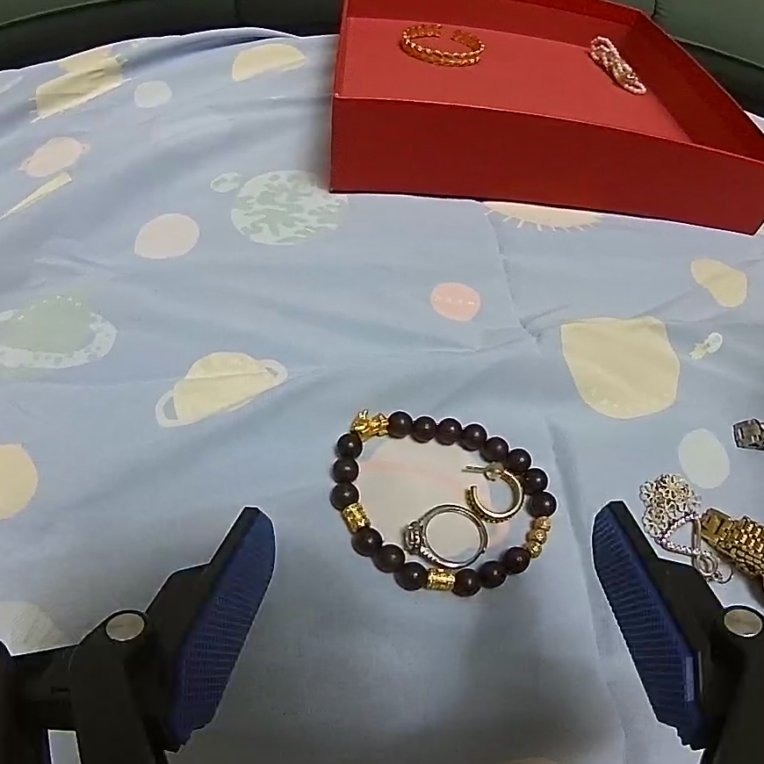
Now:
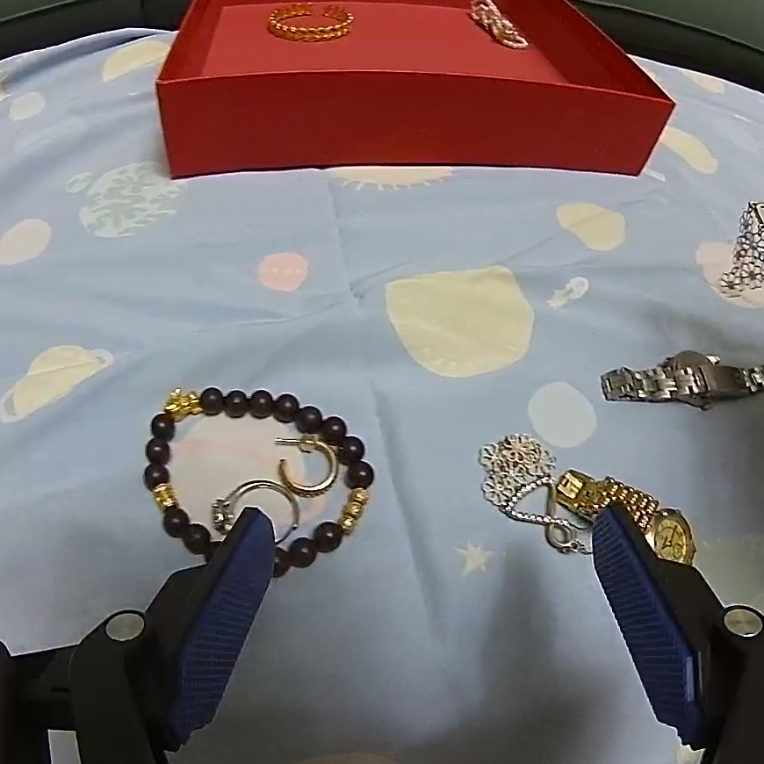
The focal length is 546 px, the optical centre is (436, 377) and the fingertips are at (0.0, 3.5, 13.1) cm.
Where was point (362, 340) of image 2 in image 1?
[541, 378]
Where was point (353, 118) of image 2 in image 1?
[521, 158]
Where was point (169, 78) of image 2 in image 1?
[344, 93]
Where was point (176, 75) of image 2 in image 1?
[348, 91]
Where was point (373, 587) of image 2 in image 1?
[550, 608]
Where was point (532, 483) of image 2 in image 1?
[682, 518]
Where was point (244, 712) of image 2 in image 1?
[429, 720]
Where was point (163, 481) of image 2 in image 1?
[353, 501]
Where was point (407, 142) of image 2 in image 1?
[564, 187]
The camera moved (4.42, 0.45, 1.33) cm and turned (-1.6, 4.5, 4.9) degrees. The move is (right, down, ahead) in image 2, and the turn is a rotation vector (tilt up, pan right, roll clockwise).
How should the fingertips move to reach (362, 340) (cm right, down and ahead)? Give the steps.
Same point in image 1: (541, 378)
Lens distortion: small
Corrected for the turn = (541, 378) rotated by (1.6, -4.5, -4.9) degrees = (496, 356)
Shift in x = 496 - 362 = 134 px
Pixels from centre = 496 - 436 = 60 px
Depth = (focal length * move right - pixels from centre * move ahead) / shift = (546 * 4.42 - 60 * 1.33) / 134 = (2413.32 - 79.8) / 134 = 2333.52 / 134 = 17.4 cm
Right of the camera = (x - centre x) * depth / focal length = (362 - 436) * 17.4 / 546 = -2.4 cm
Down from the camera = (y - centre y) * depth / focal length = (340 - 377) * 17.4 / 546 = -1.2 cm
Offset = (right, down, depth) - fingertips = (-2.4, -1.2, 17.4) - (0.0, 3.5, 13.1) = (-2.4, -4.7, 4.3) cm
Between the fingers? no
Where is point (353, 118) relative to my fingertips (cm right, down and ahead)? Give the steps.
Same point in image 1: (521, 158)
Lens distortion: too large to triangulate
Estimated depth: about 20.4 cm
Right of the camera: about -3.4 cm
Down from the camera: about -10.6 cm
Offset = (right, down, depth) - fingertips = (-3.4, -10.6, 20.4) - (0.0, 3.5, 13.1) = (-3.4, -14.1, 7.3) cm
Between the fingers? no
